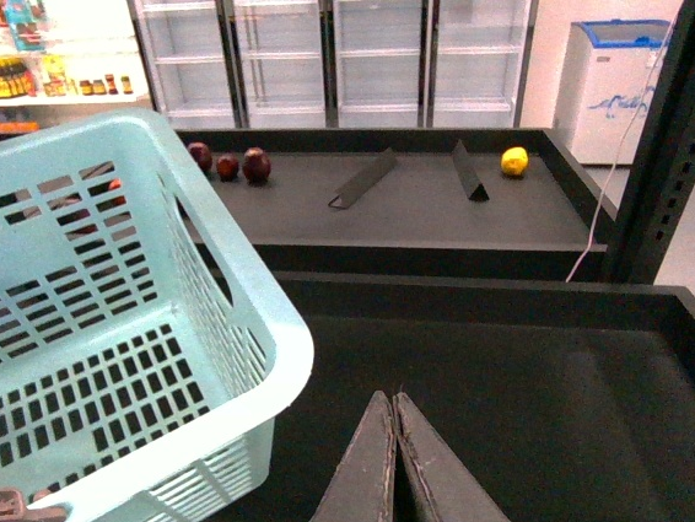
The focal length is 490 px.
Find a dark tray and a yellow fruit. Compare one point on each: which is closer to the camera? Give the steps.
Dark tray: at (510, 356), depth ≈ 69.6 cm
Yellow fruit: at (516, 161), depth ≈ 125.2 cm
Compare the depths: 69.6 < 125.2
Answer: dark tray
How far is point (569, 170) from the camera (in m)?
1.156
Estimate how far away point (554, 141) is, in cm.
130.1
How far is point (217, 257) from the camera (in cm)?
28.7
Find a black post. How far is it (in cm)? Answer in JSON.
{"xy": [669, 136], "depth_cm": 63.5}
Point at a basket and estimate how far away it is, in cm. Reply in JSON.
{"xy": [143, 308], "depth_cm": 46.7}
